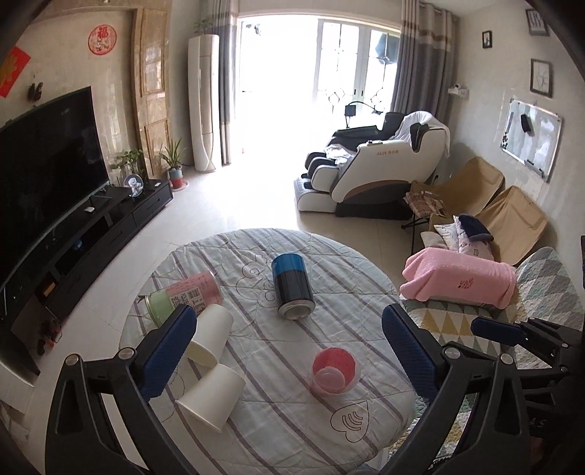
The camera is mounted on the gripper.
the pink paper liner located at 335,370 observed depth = 0.30 meters
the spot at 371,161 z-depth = 1.52 meters
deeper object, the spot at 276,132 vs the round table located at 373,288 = The spot at 276,132
